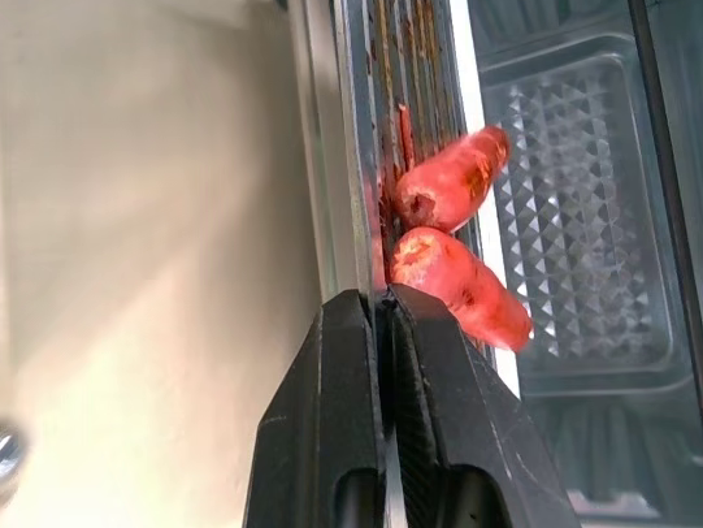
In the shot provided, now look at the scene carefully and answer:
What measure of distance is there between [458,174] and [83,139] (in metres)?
0.119

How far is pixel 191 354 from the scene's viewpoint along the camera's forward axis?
185mm

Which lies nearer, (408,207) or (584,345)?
(408,207)

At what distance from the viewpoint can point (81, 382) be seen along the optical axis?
144mm

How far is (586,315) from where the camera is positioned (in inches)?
12.32

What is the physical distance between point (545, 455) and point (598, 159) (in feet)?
0.943

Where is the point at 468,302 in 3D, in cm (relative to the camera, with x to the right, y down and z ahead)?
(3.1, 1.0, 13.7)

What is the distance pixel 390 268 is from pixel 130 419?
100 mm

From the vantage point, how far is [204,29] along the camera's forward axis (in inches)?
8.77

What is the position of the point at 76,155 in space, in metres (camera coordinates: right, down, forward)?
(-0.087, -0.034, 0.158)

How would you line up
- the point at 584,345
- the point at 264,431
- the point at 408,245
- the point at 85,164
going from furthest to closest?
1. the point at 584,345
2. the point at 85,164
3. the point at 408,245
4. the point at 264,431

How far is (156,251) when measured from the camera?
0.594 feet

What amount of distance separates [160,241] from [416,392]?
143mm

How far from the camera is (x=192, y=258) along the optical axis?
0.195m

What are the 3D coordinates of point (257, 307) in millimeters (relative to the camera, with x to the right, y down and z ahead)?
(-40, 19, 221)

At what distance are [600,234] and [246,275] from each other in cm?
21.8

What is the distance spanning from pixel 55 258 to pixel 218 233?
73 mm

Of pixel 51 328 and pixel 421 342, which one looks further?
pixel 51 328

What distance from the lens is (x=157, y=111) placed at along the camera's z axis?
19.4cm

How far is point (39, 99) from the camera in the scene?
0.149 m

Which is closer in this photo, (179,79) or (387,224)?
(387,224)

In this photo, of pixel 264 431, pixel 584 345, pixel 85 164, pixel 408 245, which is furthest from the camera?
pixel 584 345

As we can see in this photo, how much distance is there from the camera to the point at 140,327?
16.8cm
